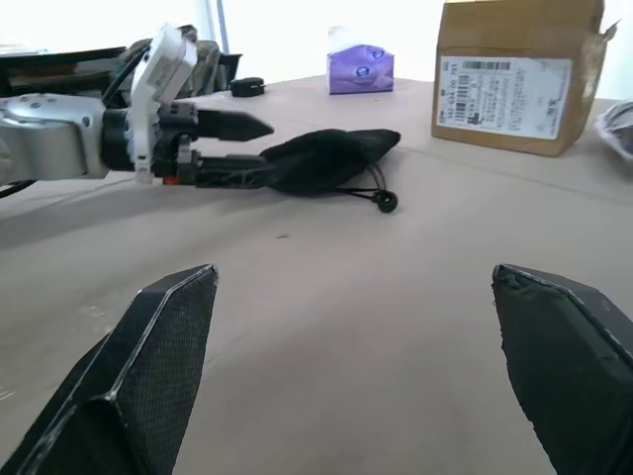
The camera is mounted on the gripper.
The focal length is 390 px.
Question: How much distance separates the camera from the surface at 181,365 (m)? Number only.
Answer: 0.075

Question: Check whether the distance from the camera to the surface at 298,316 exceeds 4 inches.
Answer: Yep.

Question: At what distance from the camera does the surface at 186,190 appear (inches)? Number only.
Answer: 12.8

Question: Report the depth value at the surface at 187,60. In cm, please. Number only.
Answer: 25.7

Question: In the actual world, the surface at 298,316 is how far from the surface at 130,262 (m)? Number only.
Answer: 0.117

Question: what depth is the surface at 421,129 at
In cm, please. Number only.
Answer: 45.5

